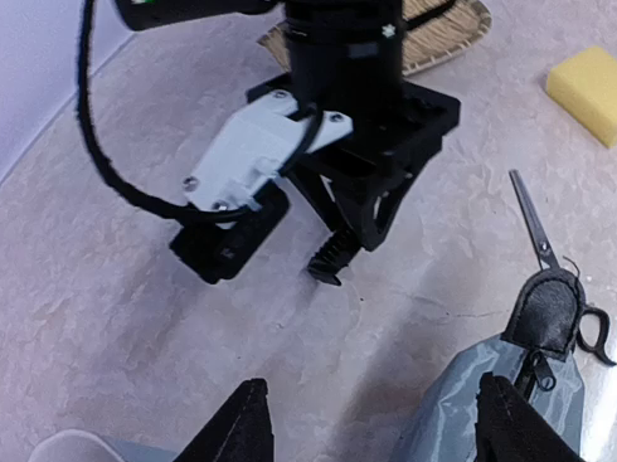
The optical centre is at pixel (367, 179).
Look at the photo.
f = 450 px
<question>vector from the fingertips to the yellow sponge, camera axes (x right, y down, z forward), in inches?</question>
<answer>(7.8, -5.0, 9.7)</answer>
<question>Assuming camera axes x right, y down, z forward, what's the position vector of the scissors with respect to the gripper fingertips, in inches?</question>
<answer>(4.9, 0.2, 7.9)</answer>
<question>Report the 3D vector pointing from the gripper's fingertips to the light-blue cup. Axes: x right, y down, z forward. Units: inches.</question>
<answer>(-6.1, 3.6, 2.8)</answer>
